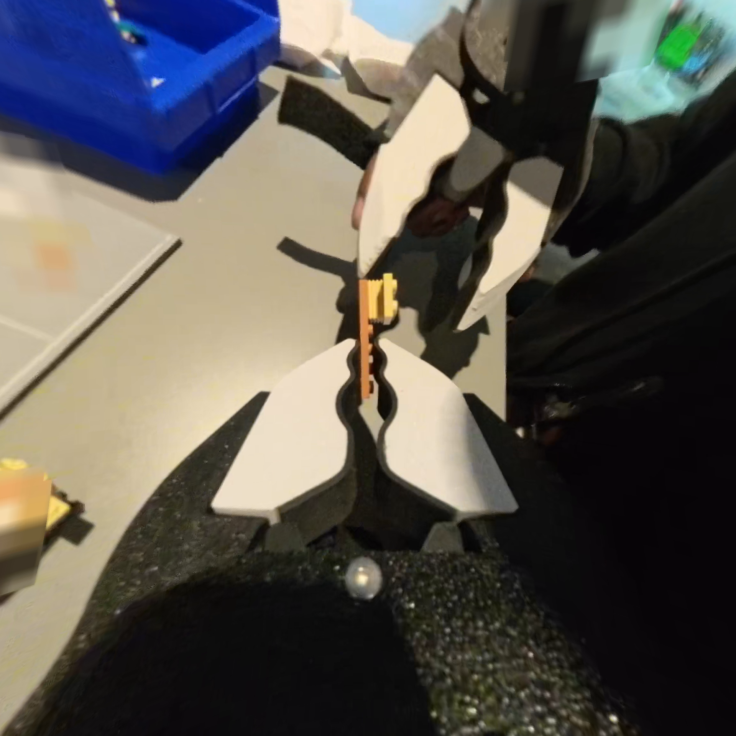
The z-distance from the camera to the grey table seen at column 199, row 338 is 17.7 cm.
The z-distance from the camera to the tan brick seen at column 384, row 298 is 11.9 cm.
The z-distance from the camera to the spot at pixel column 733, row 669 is 12.0 cm.
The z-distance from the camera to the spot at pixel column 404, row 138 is 13.3 cm.
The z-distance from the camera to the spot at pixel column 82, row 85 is 17.8 cm.
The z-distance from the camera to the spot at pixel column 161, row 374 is 16.2 cm.
